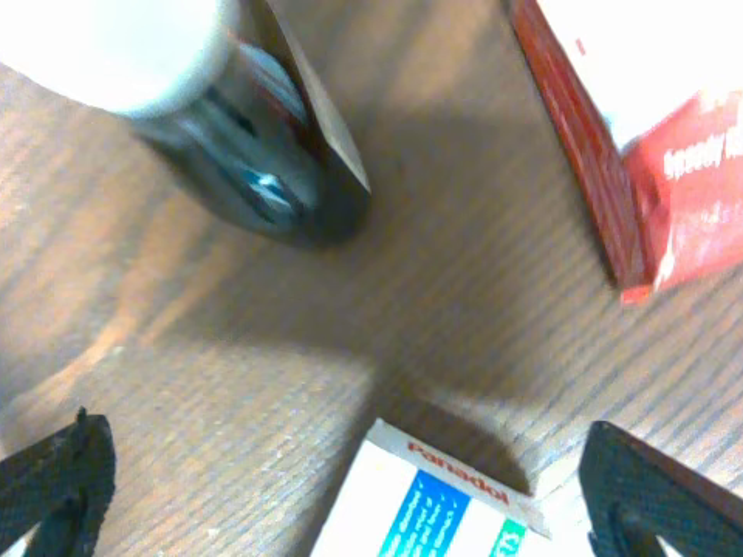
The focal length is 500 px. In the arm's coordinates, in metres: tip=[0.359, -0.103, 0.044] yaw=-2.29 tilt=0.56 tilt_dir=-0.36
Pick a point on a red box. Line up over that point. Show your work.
Red box: pixel (661, 140)
Spot straight below the gripper: (381, 419)
Gap right in the picture ≈ 0.065 m
Gap up in the picture ≈ 0.067 m
Picture right, in the arm's axes = (cos(yaw), sin(yaw)) = (cos(-2.29), sin(-2.29)) = (-0.659, -0.752)
Picture up, in the arm's axes = (-sin(yaw), cos(yaw)) = (0.752, -0.659)
Move = gap right × picture right + gap up × picture up = 0.065 × (-0.659, -0.752) + 0.067 × (0.752, -0.659) = (0.008, -0.093) m
Target = tip + move = (0.359, -0.103) + (0.008, -0.093) = (0.367, -0.196) m
Length of the move = √(0.008² + (-0.093)²) = 0.093 m
Already lined up (within 0.02 m)? 0.093 ≥ 0.02, so no
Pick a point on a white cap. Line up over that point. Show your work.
White cap: pixel (110, 44)
Spot straight below the gripper: (381, 419)
Gap right in the picture ≈ -0.016 m
Gap up in the picture ≈ 0.058 m
Picture right, in the arm's axes = (cos(yaw), sin(yaw)) = (cos(-2.29), sin(-2.29)) = (-0.659, -0.752)
Picture up, in the arm's axes = (-sin(yaw), cos(yaw)) = (0.752, -0.659)
Move = gap right × picture right + gap up × picture up = -0.016 × (-0.659, -0.752) + 0.058 × (0.752, -0.659) = (0.054, -0.026) m
Target = tip + move = (0.359, -0.103) + (0.054, -0.026) = (0.413, -0.129) m
Length of the move = √(0.054² + (-0.026)²) = 0.060 m
Already lined up (within 0.02 m)? 0.060 ≥ 0.02, so no
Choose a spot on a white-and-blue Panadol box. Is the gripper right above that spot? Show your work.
White-and-blue Panadol box: pixel (452, 508)
Spot straight below the gripper: (381, 419)
Gap right in the picture ≈ 0.019 m
Gap up in the picture ≈ -0.018 m
Picture right, in the arm's axes = (cos(yaw), sin(yaw)) = (cos(-2.29), sin(-2.29)) = (-0.659, -0.752)
Picture up, in the arm's axes = (-sin(yaw), cos(yaw)) = (0.752, -0.659)
Move = gap right × picture right + gap up × picture up = 0.019 × (-0.659, -0.752) + (-0.018) × (0.752, -0.659) = (-0.026, -0.002) m
Target = tip + move = (0.359, -0.103) + (-0.026, -0.002) = (0.333, -0.105) m
Length of the move = √((-0.026)² + (-0.002)²) = 0.026 m
Lined up (within 0.02 m)? 0.026 ≥ 0.02, so no
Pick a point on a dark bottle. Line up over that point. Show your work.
Dark bottle: pixel (262, 155)
Spot straight below the gripper: (381, 419)
Gap right in the picture ≈ -0.011 m
Gap up in the picture ≈ 0.055 m
Picture right, in the arm's axes = (cos(yaw), sin(yaw)) = (cos(-2.29), sin(-2.29)) = (-0.659, -0.752)
Picture up, in the arm's axes = (-sin(yaw), cos(yaw)) = (0.752, -0.659)
Move = gap right × picture right + gap up × picture up = -0.011 × (-0.659, -0.752) + 0.055 × (0.752, -0.659) = (0.049, -0.028) m
Target = tip + move = (0.359, -0.103) + (0.049, -0.028) = (0.408, -0.131) m
Length of the move = √(0.049² + (-0.028)²) = 0.056 m
Already lined up (within 0.02 m)? 0.056 ≥ 0.02, so no
